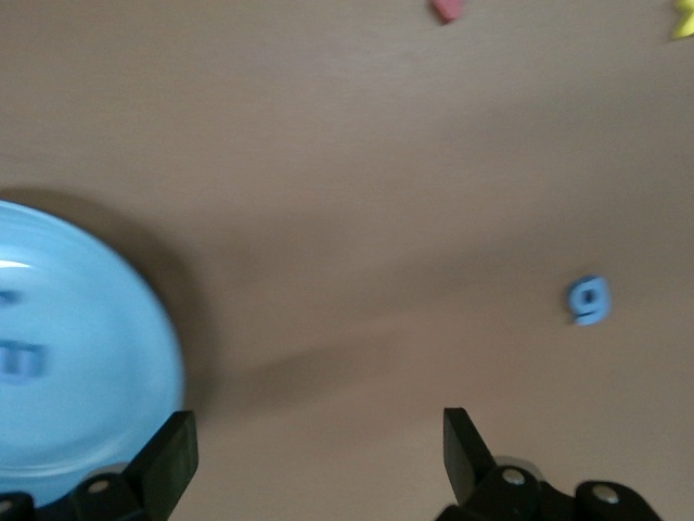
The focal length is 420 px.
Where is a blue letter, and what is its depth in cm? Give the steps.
Pixel: (590, 302)
Edge pixels: (569, 307), (610, 293)
Size in the image = sqrt((610 - 569)**2 + (307 - 293)**2) = 43 px
Real size ~ 3.2 cm
Depth = focal length * real size / size in the image = 420 * 3.2 / 43 = 31.3 cm
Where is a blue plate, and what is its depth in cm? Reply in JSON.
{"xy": [98, 359], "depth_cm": 25.6}
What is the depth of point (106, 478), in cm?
10.4
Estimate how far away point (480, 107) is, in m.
0.255
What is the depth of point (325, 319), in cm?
27.6
